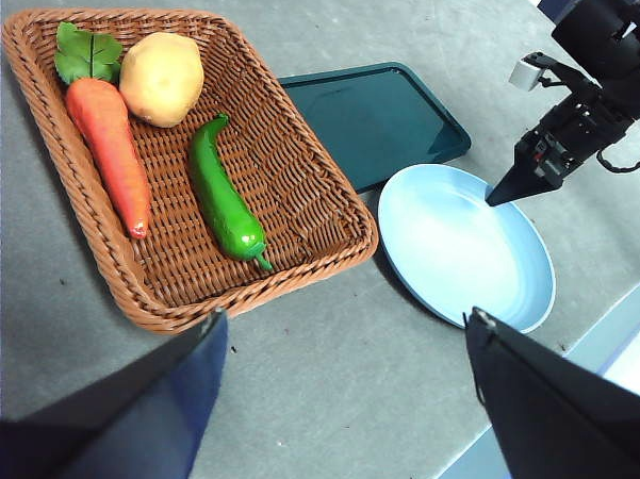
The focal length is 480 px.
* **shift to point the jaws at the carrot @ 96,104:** 18.8 cm to the left, 3.1 cm up
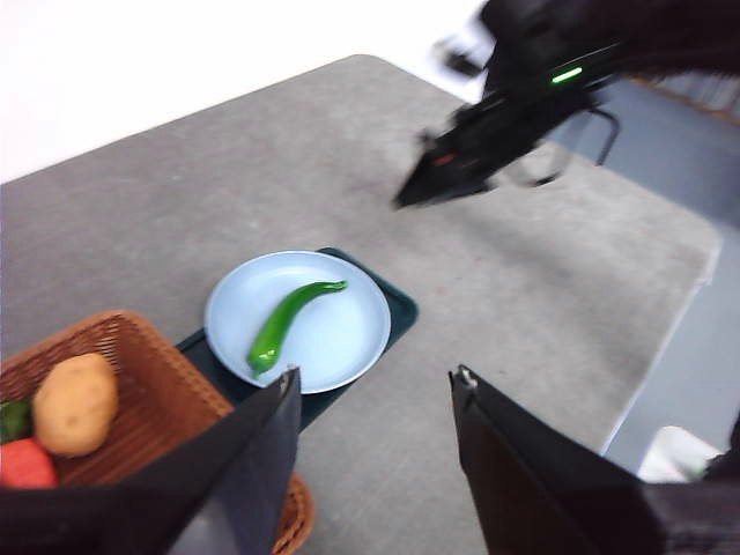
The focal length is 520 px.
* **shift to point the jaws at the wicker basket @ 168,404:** 19.8 cm to the left, 21.2 cm down
